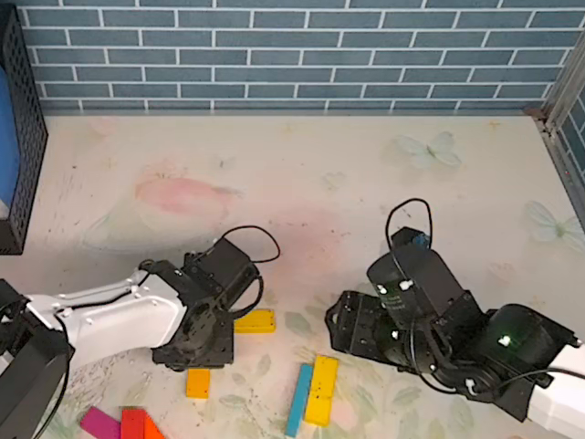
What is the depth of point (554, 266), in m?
1.045
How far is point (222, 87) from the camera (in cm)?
122.9
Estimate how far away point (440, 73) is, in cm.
121.4
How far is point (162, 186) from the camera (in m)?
1.140
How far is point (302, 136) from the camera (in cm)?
123.6
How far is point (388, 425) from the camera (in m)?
0.879
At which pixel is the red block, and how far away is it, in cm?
(133, 438), 84.3 cm
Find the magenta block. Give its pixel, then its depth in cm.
(94, 423), 87.2 cm
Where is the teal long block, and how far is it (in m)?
(302, 388), 0.882 m
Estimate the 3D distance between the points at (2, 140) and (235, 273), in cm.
48.0
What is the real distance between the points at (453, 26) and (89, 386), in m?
0.814
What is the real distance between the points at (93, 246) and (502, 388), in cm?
67.0
